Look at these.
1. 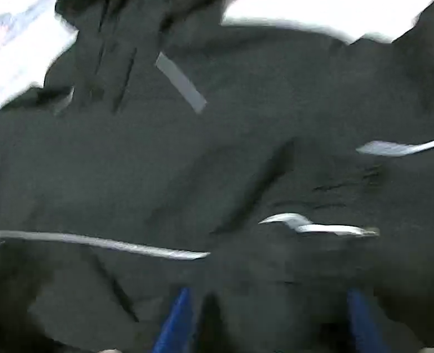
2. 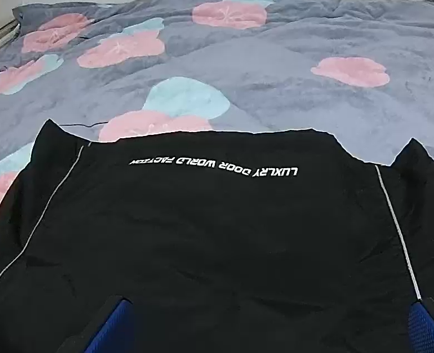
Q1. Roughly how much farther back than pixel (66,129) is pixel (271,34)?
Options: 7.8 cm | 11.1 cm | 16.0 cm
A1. 16.0 cm

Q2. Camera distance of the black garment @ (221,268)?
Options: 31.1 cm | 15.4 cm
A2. 31.1 cm

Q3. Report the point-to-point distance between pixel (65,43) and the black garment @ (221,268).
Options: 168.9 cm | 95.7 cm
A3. 95.7 cm

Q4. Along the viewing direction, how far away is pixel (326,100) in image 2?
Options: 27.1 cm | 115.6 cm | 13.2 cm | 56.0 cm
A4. 56.0 cm

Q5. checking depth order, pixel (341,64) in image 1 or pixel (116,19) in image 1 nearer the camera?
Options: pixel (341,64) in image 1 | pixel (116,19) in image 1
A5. pixel (341,64) in image 1

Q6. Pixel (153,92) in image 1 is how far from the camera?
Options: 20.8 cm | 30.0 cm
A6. 30.0 cm

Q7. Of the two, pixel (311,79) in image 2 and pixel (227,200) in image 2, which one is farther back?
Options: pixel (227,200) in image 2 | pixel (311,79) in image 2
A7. pixel (311,79) in image 2

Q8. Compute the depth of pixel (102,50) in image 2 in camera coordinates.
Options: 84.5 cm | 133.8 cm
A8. 84.5 cm

